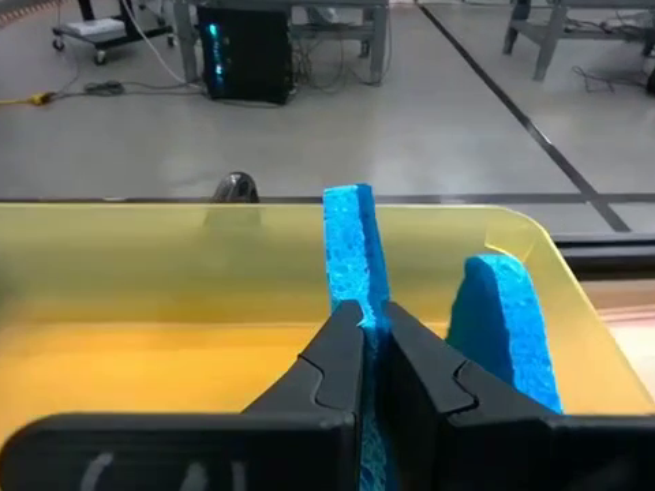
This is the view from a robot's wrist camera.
[INFO] sensor-to-spot at x=395, y=276 distance: 0.21 meters.
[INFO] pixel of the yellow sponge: Not in frame.
[INFO] farther from viewpoint the blue sponge at x=352, y=246 vs the spot at x=524, y=160: The spot at x=524, y=160.
[INFO] the spot at x=107, y=138 distance to camera: 2.19 meters.
